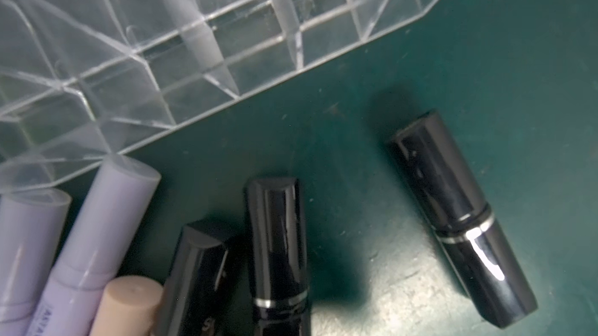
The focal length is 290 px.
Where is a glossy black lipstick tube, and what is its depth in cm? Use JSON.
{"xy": [423, 147], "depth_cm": 9.1}
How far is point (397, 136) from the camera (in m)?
0.093
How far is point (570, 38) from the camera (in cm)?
10.4
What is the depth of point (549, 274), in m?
0.118
